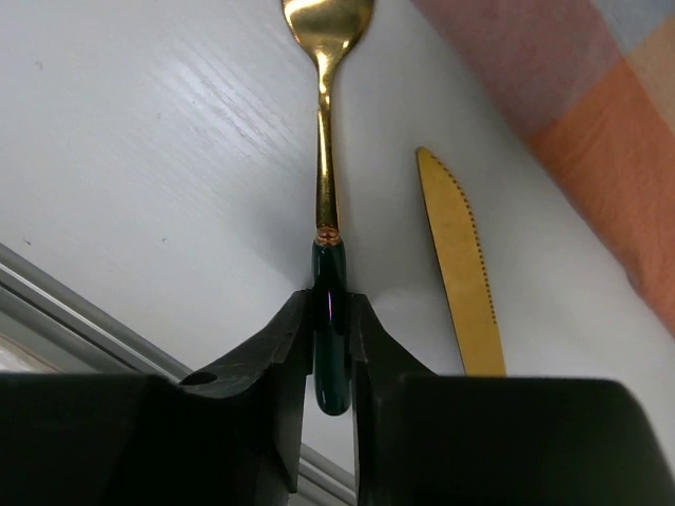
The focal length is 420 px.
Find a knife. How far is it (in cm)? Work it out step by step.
Position in the image: (448, 210)
Opposite edges: (440, 266), (481, 256)
Size in pixels = √((481 − 440)² + (266 − 256)²) = 42 px
Actual size ≈ 1.3 cm
Depth = focal length × actual size / size in pixels = 420 × 1.3 / 42 = 13.0 cm
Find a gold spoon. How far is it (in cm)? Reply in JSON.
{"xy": [327, 26], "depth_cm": 10.4}
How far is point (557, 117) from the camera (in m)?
0.106
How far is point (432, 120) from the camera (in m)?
0.115
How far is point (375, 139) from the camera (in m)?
0.120
